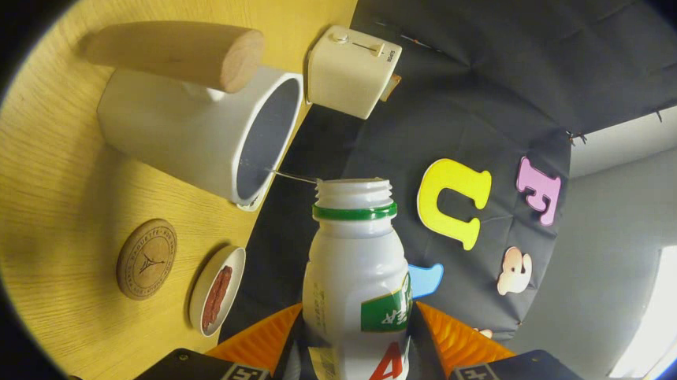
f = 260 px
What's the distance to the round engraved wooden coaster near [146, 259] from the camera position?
0.196 m
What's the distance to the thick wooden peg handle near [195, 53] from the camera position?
0.055 m
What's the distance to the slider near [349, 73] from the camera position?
0.547 m
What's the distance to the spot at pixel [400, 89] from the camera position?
0.940 m
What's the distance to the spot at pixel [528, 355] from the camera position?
0.055 m
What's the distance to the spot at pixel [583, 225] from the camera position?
1.679 m
